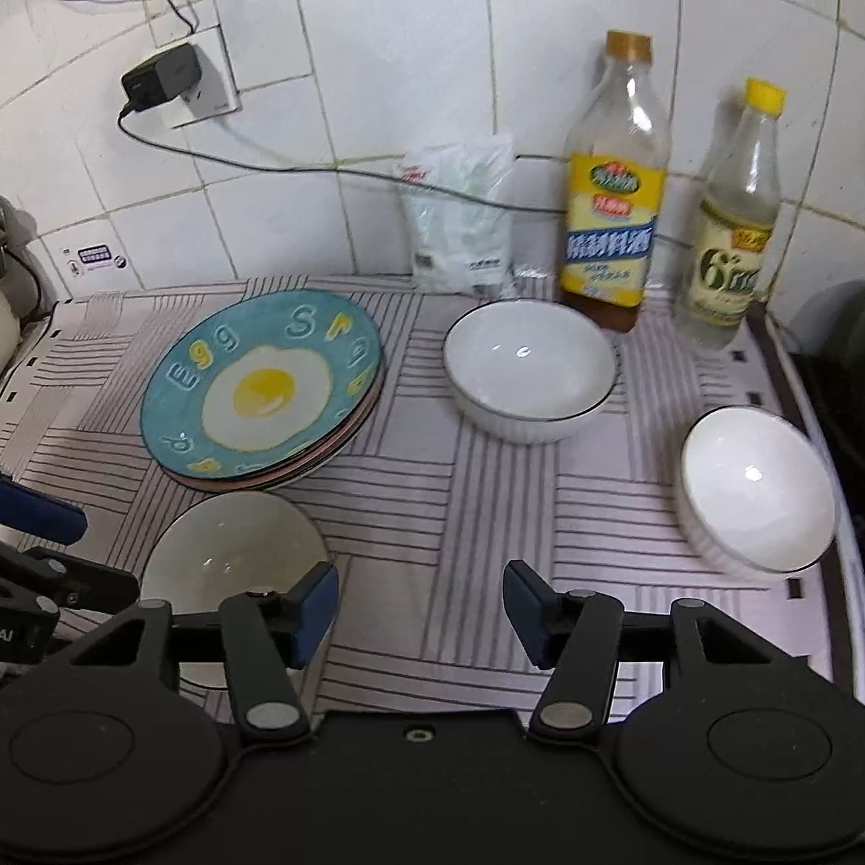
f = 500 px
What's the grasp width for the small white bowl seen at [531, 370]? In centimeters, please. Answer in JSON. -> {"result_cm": 11.7}
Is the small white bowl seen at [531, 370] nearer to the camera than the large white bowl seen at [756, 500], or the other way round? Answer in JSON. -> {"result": "large white bowl"}
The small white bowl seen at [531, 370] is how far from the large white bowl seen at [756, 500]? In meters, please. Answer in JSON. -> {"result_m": 0.194}
